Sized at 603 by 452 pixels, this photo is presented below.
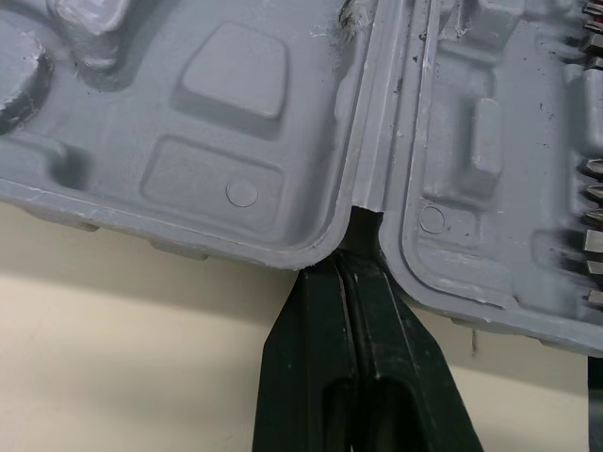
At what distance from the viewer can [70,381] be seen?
0.273ft

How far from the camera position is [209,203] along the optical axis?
0.291 ft

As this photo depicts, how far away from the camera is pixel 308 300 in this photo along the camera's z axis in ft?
0.224

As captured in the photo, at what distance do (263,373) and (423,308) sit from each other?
38mm

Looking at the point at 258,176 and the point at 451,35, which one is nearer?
the point at 258,176

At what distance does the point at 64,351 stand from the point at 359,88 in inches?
3.78

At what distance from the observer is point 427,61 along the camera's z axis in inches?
3.80

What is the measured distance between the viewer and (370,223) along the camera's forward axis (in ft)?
0.285

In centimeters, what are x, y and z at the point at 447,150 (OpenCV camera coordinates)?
(4.0, -2.1, 10.3)

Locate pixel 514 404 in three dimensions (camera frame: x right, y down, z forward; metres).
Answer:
(0.057, 0.048, 0.098)

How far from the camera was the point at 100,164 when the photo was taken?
87 mm

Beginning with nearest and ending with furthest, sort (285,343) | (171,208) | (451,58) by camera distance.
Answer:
(285,343) < (171,208) < (451,58)

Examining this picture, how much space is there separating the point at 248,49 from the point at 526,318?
99mm

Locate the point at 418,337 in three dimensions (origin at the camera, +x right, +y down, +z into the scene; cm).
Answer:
(2.1, 2.0, 6.6)

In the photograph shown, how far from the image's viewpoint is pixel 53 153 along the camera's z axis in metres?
0.078

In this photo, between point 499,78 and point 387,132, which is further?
point 499,78

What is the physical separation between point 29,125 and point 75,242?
0.029m

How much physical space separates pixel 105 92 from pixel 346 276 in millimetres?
74

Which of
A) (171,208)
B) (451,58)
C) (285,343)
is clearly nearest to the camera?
(285,343)

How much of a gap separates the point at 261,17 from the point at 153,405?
0.109m

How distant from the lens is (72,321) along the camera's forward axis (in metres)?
0.086

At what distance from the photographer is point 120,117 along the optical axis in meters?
0.091

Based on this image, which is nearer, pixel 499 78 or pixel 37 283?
pixel 37 283
